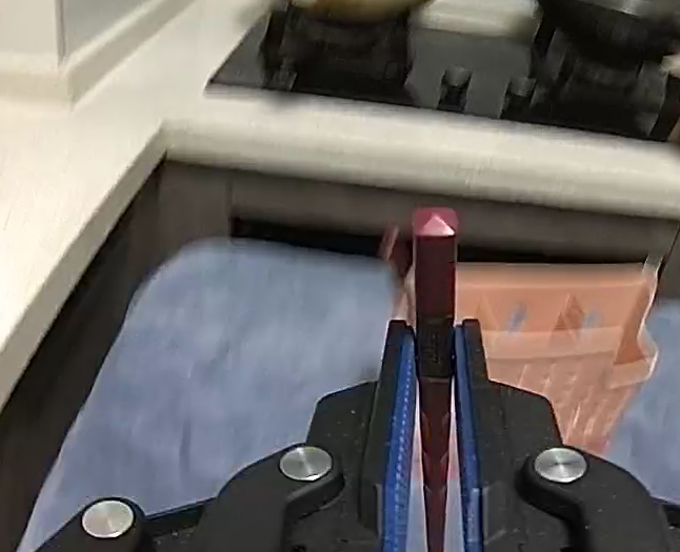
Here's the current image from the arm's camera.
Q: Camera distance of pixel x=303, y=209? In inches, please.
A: 32.0 in
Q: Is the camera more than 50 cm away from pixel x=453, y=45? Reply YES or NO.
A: YES
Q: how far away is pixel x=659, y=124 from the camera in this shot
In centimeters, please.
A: 87.4 cm
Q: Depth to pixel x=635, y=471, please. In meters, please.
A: 0.466 m
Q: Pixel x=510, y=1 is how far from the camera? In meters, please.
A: 1.169 m
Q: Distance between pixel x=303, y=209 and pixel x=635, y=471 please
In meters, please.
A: 0.506 m
